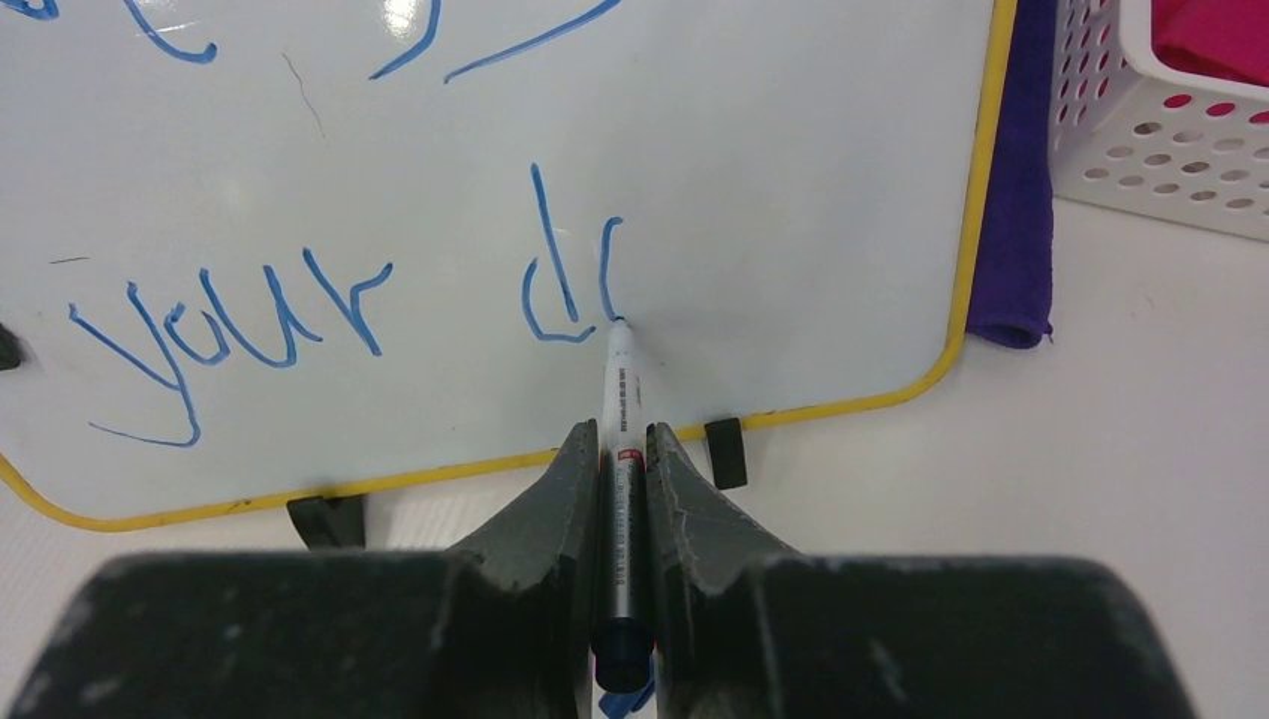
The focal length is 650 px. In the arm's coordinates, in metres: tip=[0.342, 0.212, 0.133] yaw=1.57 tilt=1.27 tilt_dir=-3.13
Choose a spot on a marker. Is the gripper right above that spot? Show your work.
Marker: at (621, 397)
Where the gripper would land: (624, 434)
Error right in the picture ~ -0.001 m
Error up in the picture ~ 0.011 m
Picture right, in the arm's axes = (cos(yaw), sin(yaw)) = (cos(1.57), sin(1.57)) = (0.001, 1.000)
Picture up, in the arm's axes = (-sin(yaw), cos(yaw)) = (-1.000, 0.001)
Move = error right * picture right + error up * picture up = -0.001 * (0.001, 1.000) + 0.011 * (-1.000, 0.001) = (-0.011, -0.001) m
Goal = tip + move = (0.342, 0.212) + (-0.011, -0.001) = (0.331, 0.211) m
Length of the move = sqrt((-0.011)**2 + (-0.001)**2) = 0.011 m
Lined up (within 0.02 m)? 0.011 < 0.02, so yes
